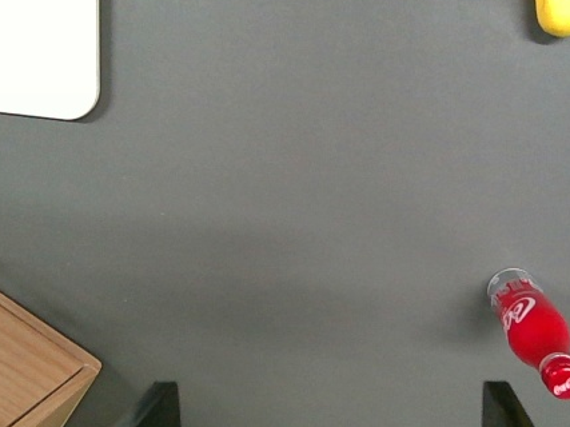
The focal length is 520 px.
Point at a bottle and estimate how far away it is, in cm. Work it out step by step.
Position in the image: (535, 328)
Edges: (512, 346), (564, 320)
Apparent size = √((564 − 512)² + (346 − 320)²) = 58 px
Physical size ≈ 4.8 cm
Depth = focal length × physical size / apparent size = 520 × 4.8 / 58 = 43.0 cm
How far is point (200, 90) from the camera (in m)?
0.51
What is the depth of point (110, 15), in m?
0.50
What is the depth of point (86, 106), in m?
0.52
